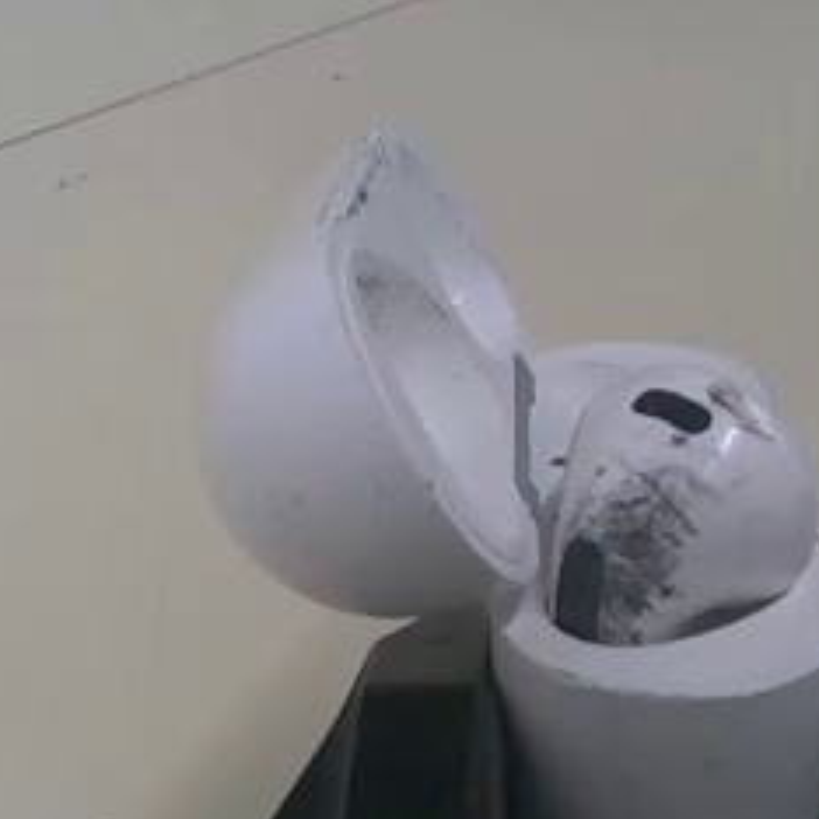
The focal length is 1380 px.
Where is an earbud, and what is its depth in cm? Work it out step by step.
Position in the image: (687, 519)
Edges: (558, 507), (817, 507)
Size in pixels = 817 - 558 = 259 px
Real size ≈ 1.4 cm
Depth = focal length · real size / size in pixels = 1380 · 1.4 / 259 = 7.5 cm
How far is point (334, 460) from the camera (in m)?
0.071
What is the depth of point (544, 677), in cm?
7.1
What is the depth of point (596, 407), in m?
0.077
